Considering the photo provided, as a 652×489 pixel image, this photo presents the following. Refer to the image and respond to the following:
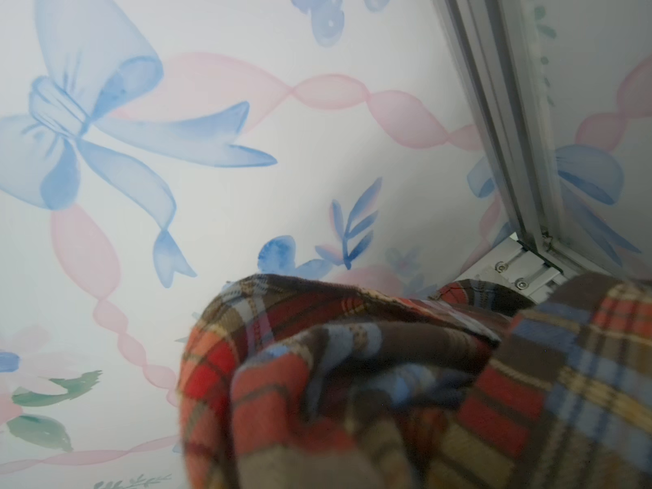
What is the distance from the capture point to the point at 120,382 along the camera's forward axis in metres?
0.307

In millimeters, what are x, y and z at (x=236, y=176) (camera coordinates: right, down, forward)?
(-75, -52, 225)

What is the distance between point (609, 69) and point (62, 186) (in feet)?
1.196

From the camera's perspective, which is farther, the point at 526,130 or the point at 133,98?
the point at 526,130

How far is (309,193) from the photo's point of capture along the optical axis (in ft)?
0.827

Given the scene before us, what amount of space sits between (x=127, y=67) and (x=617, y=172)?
13.92 inches

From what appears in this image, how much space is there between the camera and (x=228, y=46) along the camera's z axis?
0.179 meters

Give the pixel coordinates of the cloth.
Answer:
[413,381]

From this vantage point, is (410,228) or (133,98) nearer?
(133,98)

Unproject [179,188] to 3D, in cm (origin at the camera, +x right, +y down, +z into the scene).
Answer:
(-11.7, -4.2, 21.7)

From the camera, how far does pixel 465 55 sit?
21.4cm

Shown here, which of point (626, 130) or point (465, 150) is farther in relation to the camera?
point (465, 150)

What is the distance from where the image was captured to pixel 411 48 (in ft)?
0.694

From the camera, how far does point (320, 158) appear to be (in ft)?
0.778

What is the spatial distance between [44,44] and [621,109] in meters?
0.351

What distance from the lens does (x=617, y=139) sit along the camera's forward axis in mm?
196

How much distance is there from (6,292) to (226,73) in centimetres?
24.8

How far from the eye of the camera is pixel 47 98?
0.542ft
